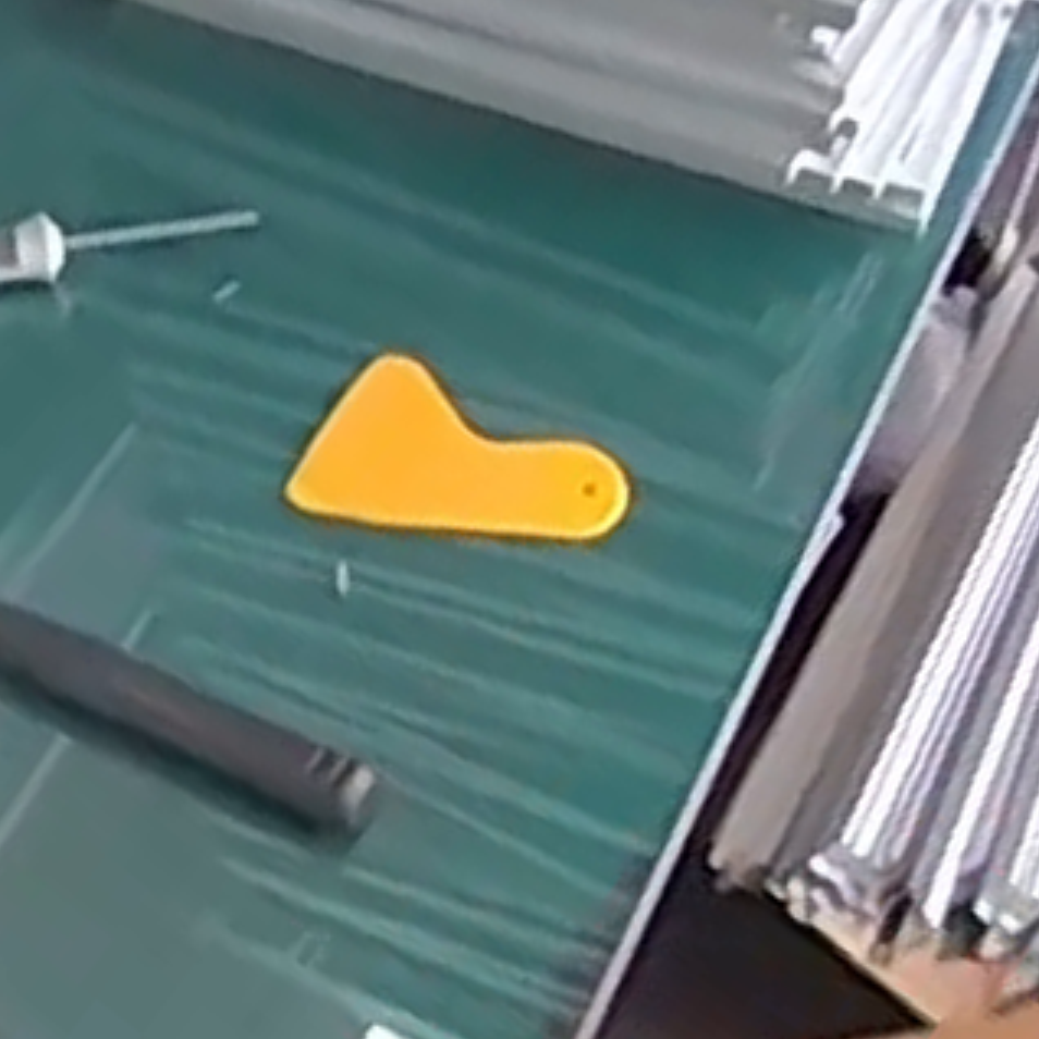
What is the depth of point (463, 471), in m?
0.712
